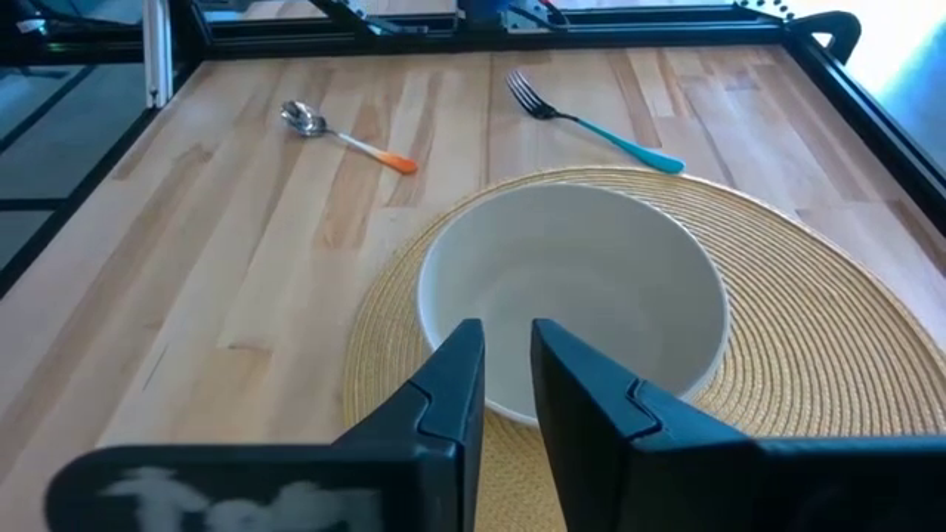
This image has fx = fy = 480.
Q: Say whether the spoon at 311,124 is less than 0.24 meters from the pincer tips.
1: No
2: Yes
A: 1: No
Q: Compared with the jaws, is the teal-handled fork at 534,104 on the left or the right?
1: left
2: right
A: 2: right
Q: How far does the camera sit from the white bowl at 566,253?
1: 0.341 meters
2: 0.684 meters
A: 1: 0.341 meters
Q: is the white bowl at 566,253 on the gripper's right side
1: Yes
2: No
A: 1: Yes
